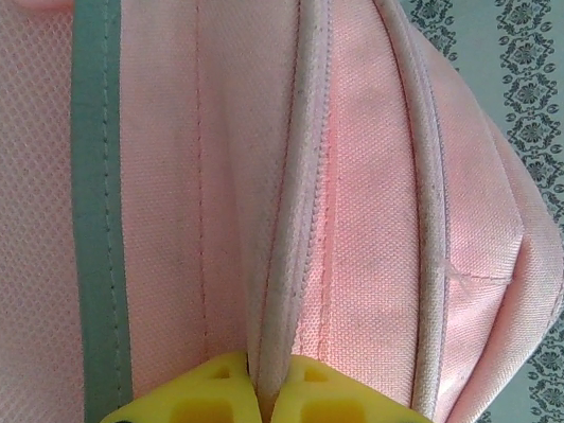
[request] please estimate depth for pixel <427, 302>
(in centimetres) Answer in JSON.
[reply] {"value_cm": 10.3}
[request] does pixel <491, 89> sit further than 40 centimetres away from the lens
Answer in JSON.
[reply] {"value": true}
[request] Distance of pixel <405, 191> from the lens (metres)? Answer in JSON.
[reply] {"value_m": 0.105}
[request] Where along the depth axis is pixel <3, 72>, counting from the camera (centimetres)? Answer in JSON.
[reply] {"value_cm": 9.3}
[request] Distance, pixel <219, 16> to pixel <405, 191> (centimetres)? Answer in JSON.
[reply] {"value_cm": 6.0}
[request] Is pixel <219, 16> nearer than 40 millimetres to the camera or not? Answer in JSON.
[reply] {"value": false}
